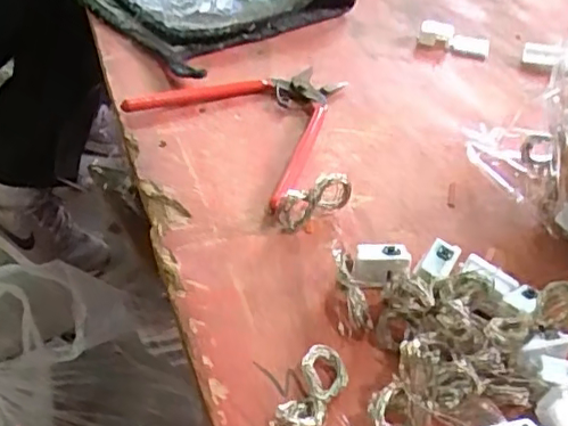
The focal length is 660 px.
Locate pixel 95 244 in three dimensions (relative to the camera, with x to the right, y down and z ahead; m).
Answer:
(-0.309, 0.051, 1.068)

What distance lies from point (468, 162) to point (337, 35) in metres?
0.189

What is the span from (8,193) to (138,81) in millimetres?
609

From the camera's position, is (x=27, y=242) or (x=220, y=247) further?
(x=27, y=242)

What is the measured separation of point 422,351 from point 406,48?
0.343m

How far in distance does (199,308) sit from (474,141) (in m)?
0.219

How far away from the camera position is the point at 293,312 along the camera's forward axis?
325mm

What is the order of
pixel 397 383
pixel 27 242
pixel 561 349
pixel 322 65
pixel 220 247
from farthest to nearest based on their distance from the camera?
pixel 27 242 → pixel 322 65 → pixel 220 247 → pixel 561 349 → pixel 397 383

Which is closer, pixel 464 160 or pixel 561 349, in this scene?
pixel 561 349

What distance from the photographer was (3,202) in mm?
993

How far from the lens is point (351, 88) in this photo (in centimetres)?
49.8

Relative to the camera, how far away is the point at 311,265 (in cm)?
34.7

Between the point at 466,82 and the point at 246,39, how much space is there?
18.0 centimetres

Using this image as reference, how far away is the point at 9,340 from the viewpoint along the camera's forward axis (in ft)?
2.818

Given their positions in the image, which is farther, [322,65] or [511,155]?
[322,65]

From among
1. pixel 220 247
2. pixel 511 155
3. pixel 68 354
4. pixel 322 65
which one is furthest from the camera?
pixel 68 354

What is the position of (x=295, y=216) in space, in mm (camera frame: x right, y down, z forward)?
(6, 2, 369)

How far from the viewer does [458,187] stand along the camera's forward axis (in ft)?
1.353

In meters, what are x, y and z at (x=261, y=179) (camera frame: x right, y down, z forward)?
(-0.014, -0.021, 0.407)

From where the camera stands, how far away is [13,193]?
98.3cm

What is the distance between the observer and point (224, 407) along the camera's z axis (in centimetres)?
28.2

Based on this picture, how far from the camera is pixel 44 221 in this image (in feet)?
3.311

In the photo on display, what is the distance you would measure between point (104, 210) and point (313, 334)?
85.4 centimetres
